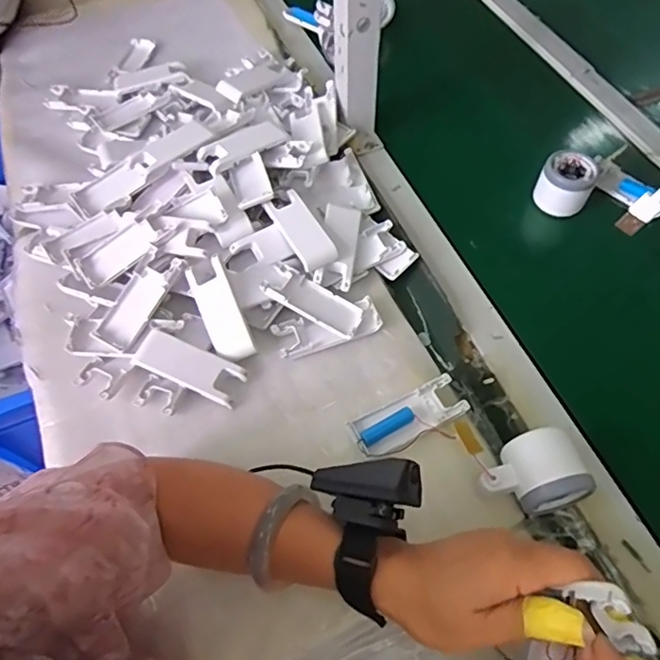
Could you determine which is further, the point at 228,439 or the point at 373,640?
the point at 228,439

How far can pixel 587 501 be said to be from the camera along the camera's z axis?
0.45 m

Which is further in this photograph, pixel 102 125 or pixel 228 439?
pixel 102 125

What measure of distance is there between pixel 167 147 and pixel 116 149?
9.7 cm

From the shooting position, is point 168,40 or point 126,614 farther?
point 168,40

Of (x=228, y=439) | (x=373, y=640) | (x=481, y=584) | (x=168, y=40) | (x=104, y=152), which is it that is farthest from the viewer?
(x=168, y=40)

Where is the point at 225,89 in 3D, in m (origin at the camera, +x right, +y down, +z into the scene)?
(-0.127, -0.293, 0.649)

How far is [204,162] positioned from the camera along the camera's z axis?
1.924 feet

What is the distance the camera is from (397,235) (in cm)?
57.5

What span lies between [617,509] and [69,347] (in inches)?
19.82

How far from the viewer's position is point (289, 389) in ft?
1.62

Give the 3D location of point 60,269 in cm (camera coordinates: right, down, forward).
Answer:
(-28.0, -6.2, 55.3)

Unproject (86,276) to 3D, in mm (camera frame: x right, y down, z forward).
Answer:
(-241, -53, 527)

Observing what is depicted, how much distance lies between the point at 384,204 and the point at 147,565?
0.44 m

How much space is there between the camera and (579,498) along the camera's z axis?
0.43 m

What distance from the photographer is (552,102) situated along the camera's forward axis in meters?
0.73

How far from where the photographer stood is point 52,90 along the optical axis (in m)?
0.73

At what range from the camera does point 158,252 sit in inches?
21.12

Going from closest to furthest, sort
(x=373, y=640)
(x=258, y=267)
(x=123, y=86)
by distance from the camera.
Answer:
(x=373, y=640)
(x=258, y=267)
(x=123, y=86)

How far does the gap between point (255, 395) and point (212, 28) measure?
2.066ft

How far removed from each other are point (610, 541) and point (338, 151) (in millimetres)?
493

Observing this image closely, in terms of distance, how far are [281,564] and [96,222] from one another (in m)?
0.42

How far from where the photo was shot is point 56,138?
691mm
